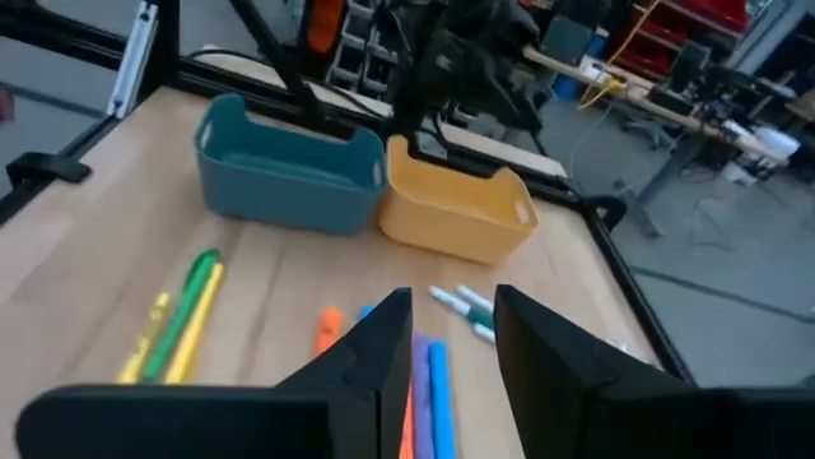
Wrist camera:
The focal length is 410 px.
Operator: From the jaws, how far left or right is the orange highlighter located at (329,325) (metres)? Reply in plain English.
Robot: Relative to the jaws, the side-to-side position of the orange highlighter located at (329,325) is 0.086 m to the left.
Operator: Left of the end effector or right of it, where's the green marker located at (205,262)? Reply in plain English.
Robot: To center on the green marker located at (205,262), the arm must translate left.
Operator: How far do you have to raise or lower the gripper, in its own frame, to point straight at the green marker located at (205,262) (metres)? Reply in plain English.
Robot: The TCP, moving up or down in the gripper's frame to center on the green marker located at (205,262), needs to go 0.107 m down.
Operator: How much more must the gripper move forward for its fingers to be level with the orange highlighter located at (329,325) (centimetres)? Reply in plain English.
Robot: Moving straight along its axis, the tool tip reaches the level of the orange highlighter located at (329,325) after 22.8 cm.
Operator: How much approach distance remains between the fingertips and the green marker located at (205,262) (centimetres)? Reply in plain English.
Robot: Moving straight along its axis, the tool tip reaches the level of the green marker located at (205,262) after 25.5 cm.
